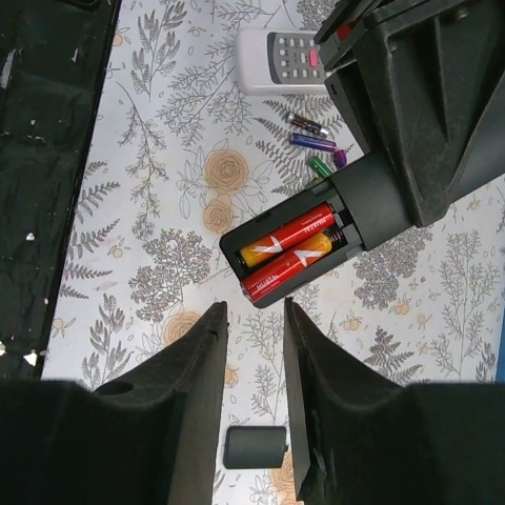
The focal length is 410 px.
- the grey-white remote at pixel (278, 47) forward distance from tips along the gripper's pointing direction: 11 in
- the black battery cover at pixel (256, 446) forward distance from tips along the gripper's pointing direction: 1 in
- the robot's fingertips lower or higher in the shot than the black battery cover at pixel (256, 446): higher
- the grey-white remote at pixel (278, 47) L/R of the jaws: right
